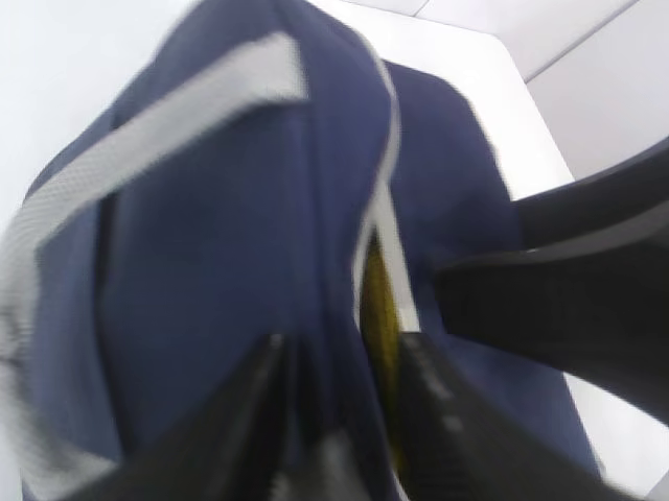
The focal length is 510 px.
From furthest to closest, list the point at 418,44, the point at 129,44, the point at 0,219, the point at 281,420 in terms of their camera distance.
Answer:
1. the point at 418,44
2. the point at 129,44
3. the point at 0,219
4. the point at 281,420

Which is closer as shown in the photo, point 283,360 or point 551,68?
point 283,360

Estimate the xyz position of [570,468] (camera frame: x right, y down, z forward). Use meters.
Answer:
(0.031, 0.031, 0.068)

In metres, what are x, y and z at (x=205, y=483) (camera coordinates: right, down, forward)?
(-0.016, 0.030, 0.063)

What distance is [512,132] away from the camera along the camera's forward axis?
27.50 inches

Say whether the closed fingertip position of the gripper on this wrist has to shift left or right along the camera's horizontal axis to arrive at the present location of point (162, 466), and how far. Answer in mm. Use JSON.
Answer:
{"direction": "left", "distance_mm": 25}

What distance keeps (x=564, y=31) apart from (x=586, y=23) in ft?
0.121

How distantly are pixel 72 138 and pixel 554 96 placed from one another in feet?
2.750

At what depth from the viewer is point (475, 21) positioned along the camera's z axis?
73.5cm

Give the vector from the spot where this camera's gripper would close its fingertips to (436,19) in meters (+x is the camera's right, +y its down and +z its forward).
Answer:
(0.135, -0.320, 0.576)

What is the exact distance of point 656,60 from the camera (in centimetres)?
80.1

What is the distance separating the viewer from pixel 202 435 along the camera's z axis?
0.247 ft

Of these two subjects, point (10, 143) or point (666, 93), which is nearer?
point (10, 143)

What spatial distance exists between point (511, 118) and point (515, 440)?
27.64 inches

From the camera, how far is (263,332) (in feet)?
0.348

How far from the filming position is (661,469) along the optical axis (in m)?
0.572

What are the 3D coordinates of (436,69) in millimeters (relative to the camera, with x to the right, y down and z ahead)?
(129, -208, 653)

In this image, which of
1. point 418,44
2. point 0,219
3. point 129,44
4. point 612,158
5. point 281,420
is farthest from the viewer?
point 612,158

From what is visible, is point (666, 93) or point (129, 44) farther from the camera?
point (666, 93)

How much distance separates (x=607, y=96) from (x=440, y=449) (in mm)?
933

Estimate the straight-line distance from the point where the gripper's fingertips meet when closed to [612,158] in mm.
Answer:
876

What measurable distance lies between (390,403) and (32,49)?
1.217 feet

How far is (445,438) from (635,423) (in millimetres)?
619

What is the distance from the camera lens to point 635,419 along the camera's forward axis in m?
0.581

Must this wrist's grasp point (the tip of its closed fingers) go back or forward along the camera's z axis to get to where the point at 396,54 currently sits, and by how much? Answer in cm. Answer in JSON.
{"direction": "forward", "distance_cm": 49.3}

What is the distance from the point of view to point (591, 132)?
88.0 centimetres

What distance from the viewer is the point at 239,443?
73 mm
